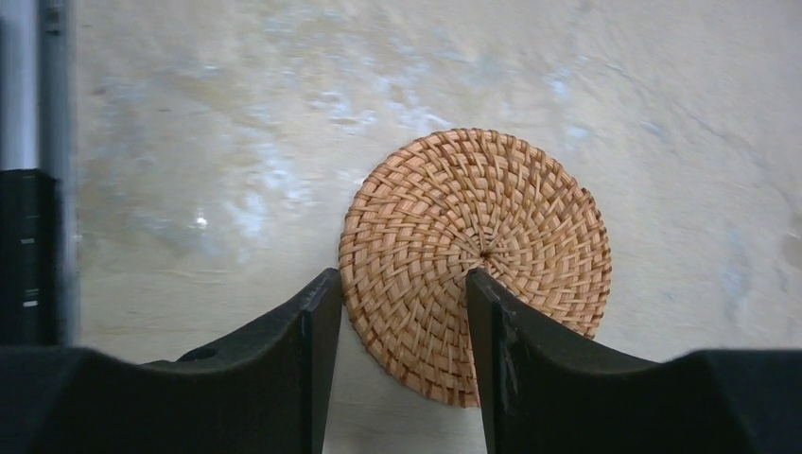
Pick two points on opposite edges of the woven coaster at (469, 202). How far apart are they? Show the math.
Physical span ≈ 10.2 cm
Edges: (355, 326), (585, 190)
Span in pixels = √((585 - 355)² + (326 - 190)²) = 267 px
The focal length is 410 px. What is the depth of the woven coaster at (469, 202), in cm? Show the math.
Depth = focal length · physical span / span in pixels = 410 · 10.2 / 267 = 15.7 cm
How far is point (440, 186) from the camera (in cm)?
15.6
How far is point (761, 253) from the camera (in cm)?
17.9
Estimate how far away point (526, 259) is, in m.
0.157
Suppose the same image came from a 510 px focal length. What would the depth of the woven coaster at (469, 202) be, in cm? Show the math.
Depth = focal length · physical span / span in pixels = 510 · 10.2 / 267 = 19.5 cm
